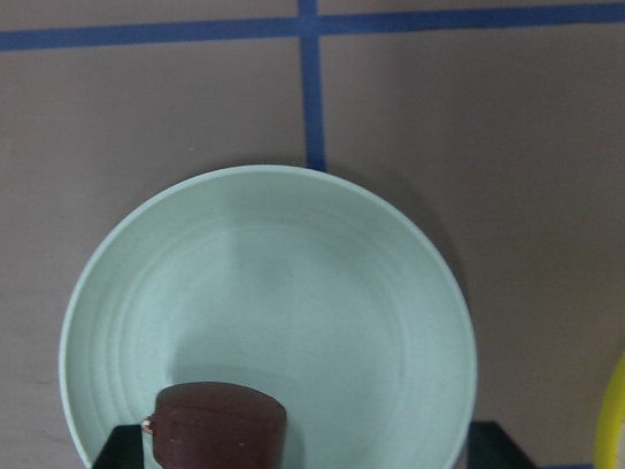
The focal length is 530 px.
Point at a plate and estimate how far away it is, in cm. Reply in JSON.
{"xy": [276, 279], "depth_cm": 27.4}
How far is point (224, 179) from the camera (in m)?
0.25
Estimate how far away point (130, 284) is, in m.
0.27
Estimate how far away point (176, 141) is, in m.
0.27
